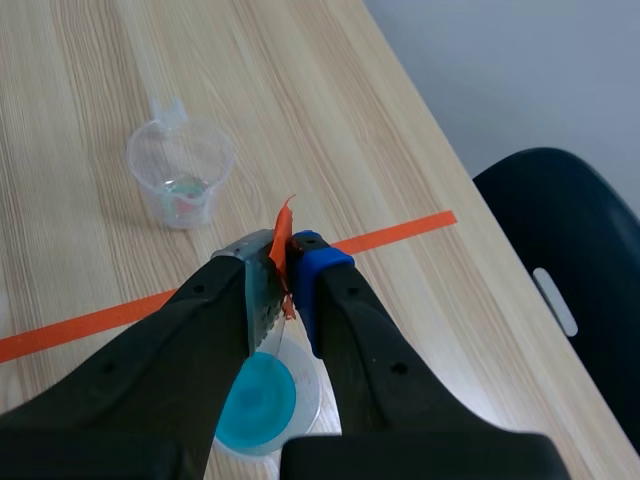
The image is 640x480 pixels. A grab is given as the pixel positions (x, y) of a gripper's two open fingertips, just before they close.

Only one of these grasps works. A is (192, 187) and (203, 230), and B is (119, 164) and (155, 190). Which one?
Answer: A

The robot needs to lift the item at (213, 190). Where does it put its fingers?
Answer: [[195, 159], [239, 142]]

